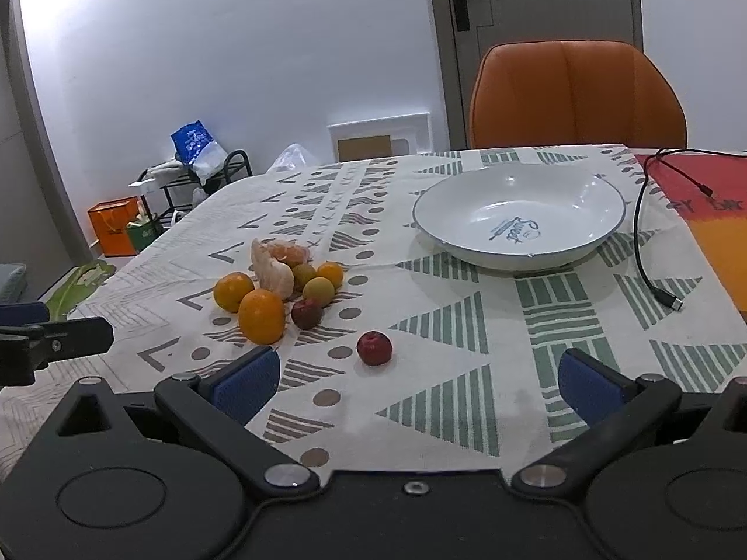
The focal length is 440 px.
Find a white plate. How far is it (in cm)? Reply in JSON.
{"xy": [507, 217], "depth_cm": 46.1}
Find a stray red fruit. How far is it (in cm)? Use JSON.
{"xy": [305, 312], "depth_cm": 34.3}
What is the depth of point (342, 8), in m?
1.67
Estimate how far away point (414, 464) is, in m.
0.22
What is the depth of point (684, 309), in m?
0.29
